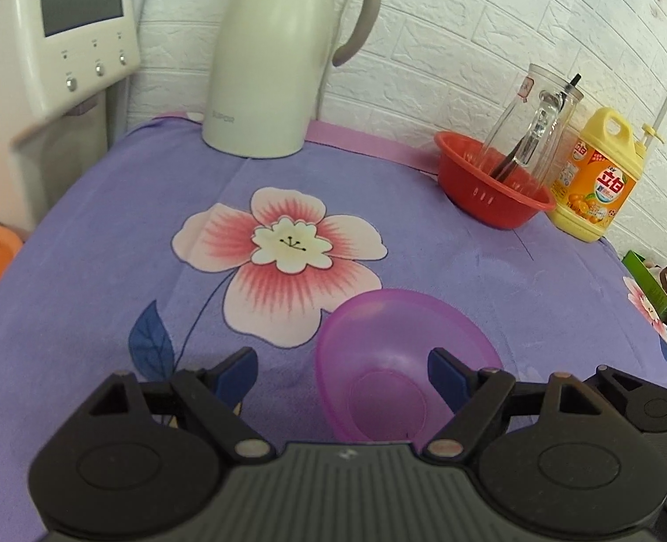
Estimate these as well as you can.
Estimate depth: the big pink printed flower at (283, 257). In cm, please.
23.6 cm
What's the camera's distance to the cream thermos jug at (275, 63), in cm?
27.4 cm
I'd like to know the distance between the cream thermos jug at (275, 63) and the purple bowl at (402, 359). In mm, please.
288 mm
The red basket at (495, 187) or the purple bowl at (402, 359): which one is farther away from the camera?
the red basket
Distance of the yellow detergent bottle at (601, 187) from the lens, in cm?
39.2 cm
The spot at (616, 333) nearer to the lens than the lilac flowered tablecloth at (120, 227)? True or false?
false
